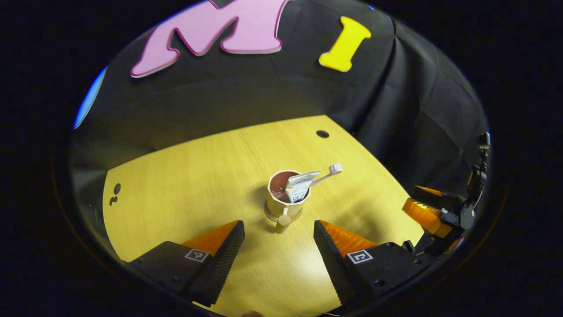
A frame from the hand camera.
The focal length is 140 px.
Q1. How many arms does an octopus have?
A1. An octopus has eight arms.

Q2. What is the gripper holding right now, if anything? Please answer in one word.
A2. Nothing

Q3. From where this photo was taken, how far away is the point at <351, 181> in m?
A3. 0.367m

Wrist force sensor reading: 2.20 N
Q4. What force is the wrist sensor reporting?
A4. The wrist sensor is reporting a force of 2.20 N.

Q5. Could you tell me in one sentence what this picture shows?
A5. A wide-angle view shows a cup holding a toothbrush and a white tube on a light wooden table, with black and orange gripper fingers in front and large pink and yellow letters on a dark backdrop.

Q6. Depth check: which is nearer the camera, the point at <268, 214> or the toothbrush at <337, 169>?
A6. the toothbrush

